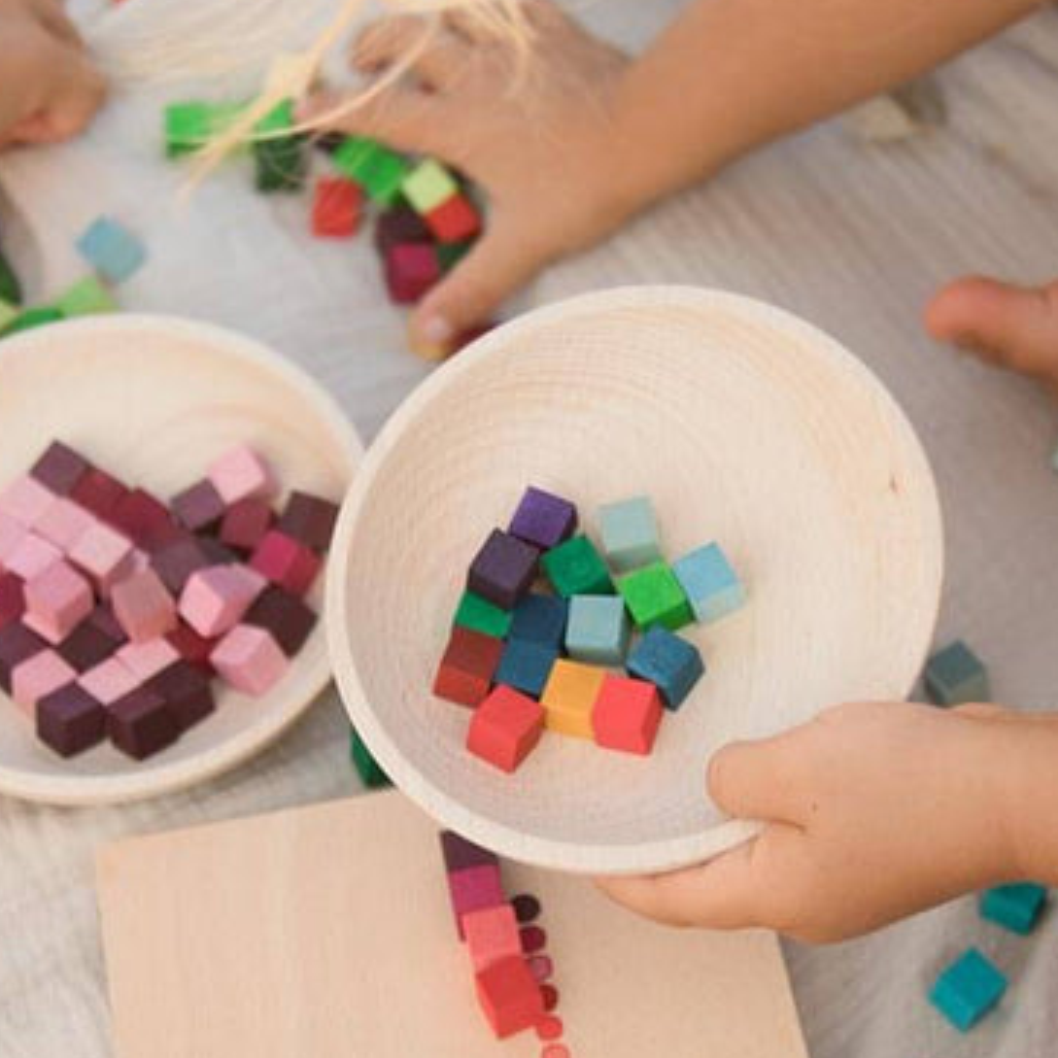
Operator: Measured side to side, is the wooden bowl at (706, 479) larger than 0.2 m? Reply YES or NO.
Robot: NO
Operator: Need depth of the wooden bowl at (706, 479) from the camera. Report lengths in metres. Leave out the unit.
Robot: 0.781
